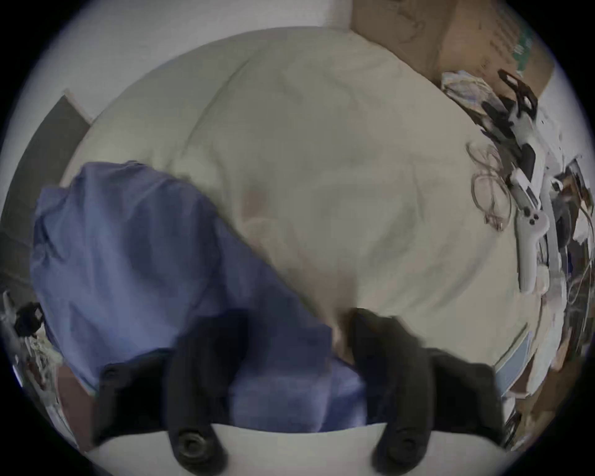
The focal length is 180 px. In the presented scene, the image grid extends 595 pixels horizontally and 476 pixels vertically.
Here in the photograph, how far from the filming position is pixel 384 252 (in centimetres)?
10.9

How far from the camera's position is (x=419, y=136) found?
139 millimetres

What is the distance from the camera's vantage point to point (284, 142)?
0.433ft

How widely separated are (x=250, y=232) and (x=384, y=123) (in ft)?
0.552

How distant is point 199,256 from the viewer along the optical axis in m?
0.105

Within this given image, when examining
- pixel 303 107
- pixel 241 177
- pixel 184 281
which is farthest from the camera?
pixel 303 107

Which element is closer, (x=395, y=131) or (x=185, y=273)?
(x=185, y=273)

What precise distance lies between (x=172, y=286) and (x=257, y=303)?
62 millimetres

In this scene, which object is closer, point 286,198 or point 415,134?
point 286,198

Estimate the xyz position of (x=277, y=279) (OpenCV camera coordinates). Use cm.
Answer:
(-1.2, 2.5, 10.5)

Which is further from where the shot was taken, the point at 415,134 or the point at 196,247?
the point at 415,134

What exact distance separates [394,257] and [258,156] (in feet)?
0.413

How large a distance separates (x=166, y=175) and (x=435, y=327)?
258 millimetres

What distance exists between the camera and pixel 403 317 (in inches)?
3.81

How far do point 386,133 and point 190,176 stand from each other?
185 mm

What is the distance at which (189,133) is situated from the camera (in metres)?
0.143

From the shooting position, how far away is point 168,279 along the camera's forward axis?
0.099 meters

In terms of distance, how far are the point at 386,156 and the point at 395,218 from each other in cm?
5.8

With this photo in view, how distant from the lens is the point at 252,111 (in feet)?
0.480

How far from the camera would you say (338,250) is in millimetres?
109

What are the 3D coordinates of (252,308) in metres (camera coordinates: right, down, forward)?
(-0.026, 0.041, 0.095)

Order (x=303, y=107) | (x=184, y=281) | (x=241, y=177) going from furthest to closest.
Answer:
(x=303, y=107) → (x=241, y=177) → (x=184, y=281)

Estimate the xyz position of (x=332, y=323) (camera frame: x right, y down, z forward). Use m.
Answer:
(0.021, 0.051, 0.098)
